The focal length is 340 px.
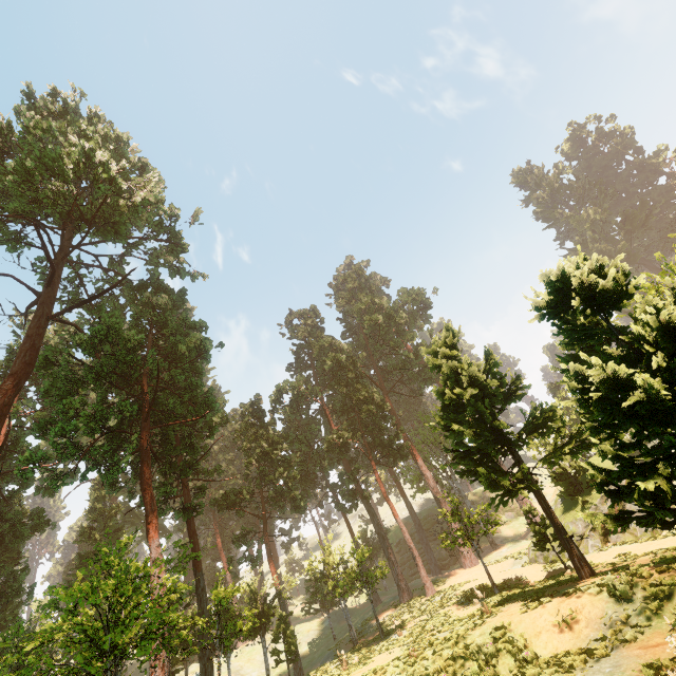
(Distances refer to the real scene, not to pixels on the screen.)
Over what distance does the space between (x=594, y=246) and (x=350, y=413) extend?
63227 millimetres

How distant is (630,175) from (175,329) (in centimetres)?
9093

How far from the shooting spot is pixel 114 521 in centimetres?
4244

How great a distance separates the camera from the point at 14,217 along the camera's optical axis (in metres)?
23.9

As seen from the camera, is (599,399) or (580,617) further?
(580,617)

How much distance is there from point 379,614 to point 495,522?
16.2 m

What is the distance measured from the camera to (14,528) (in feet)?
111

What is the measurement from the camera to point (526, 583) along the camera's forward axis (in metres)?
20.4

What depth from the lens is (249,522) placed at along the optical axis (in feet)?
161

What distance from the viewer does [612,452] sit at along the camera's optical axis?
434cm

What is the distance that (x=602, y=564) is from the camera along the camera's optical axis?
16594 millimetres

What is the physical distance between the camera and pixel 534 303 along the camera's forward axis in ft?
19.5

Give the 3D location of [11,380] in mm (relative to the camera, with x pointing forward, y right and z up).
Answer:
(20062, -19404, -2539)

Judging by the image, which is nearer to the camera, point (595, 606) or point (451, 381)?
point (595, 606)

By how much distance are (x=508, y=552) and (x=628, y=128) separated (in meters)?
85.7

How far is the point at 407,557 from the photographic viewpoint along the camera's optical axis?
48.4 m

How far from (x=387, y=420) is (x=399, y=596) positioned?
1551 cm

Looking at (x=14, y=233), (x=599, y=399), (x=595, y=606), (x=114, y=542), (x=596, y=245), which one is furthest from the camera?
(x=596, y=245)

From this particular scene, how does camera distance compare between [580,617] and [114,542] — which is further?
[114,542]

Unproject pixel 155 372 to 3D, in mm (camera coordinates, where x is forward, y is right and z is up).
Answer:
(22391, -12070, -2274)

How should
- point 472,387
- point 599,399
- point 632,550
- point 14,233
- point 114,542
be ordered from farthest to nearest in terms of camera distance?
point 114,542 → point 14,233 → point 632,550 → point 472,387 → point 599,399

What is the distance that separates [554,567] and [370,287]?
42.5m

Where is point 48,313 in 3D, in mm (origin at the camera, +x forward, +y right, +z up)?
(24297, -20842, 1784)
